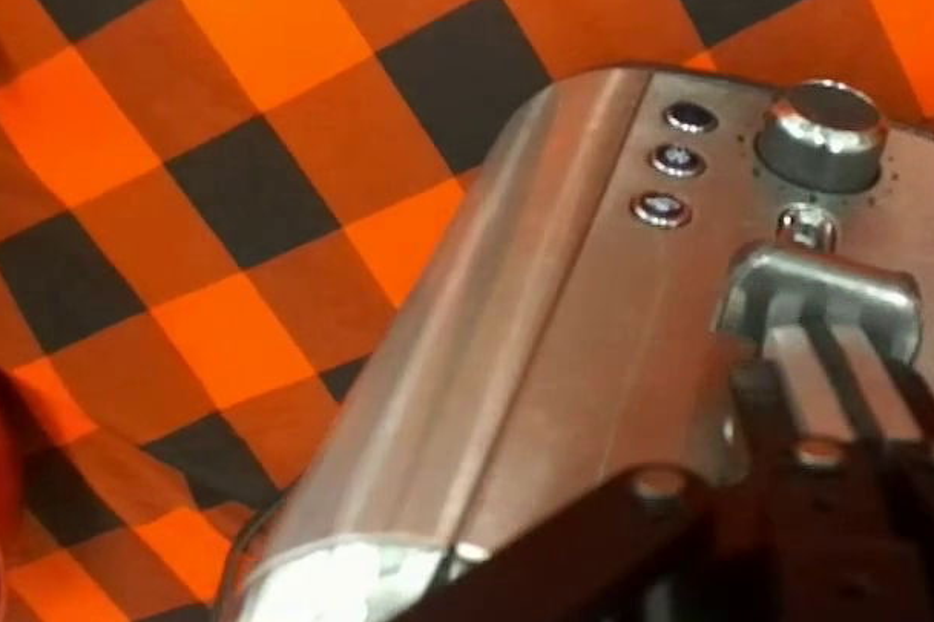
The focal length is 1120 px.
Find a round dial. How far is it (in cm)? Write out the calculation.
Location: (821, 138)
Opposite edges: (765, 115), (880, 158)
Size in the image = √((880 - 765)² + (158 - 115)²) = 123 px
True size ≈ 2.5 cm
Depth = focal length · true size / size in the image = 1120 · 2.5 / 123 = 22.8 cm
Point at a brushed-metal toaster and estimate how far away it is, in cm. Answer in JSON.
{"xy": [560, 342], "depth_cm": 19.1}
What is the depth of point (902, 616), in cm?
9.5
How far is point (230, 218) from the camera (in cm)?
34.1
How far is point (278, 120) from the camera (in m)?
0.321
